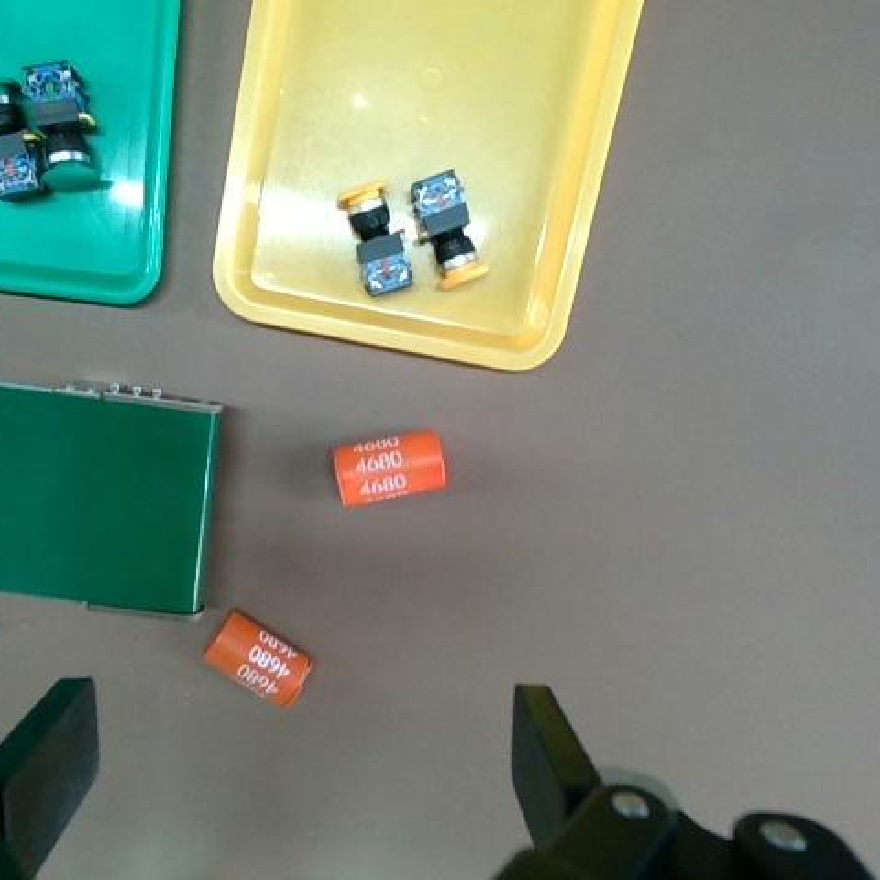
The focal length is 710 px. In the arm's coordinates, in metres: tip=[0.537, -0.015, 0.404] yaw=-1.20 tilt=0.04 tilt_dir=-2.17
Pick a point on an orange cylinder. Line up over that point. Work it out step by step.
Orange cylinder: pixel (246, 651)
Where the gripper would land: (327, 440)
Error right in the image ≈ -0.067 m
Error up in the image ≈ -0.163 m
Image right, in the arm's axes = (cos(yaw), sin(yaw)) = (cos(-1.20), sin(-1.20)) = (0.362, -0.932)
Image up, in the arm's axes = (-sin(yaw), cos(yaw)) = (0.932, 0.362)
Move = error right · image right + error up · image up = -0.067 · (0.362, -0.932) + (-0.163) · (0.932, 0.362) = (-0.176, 0.003) m
New position = tip + move = (0.537, -0.015) + (-0.176, 0.003) = (0.361, -0.012) m
Length of the move = √((-0.176)² + 0.003²) = 0.176 m
Lined up to begin with (within 0.02 m)? 0.176 ≥ 0.02, so no
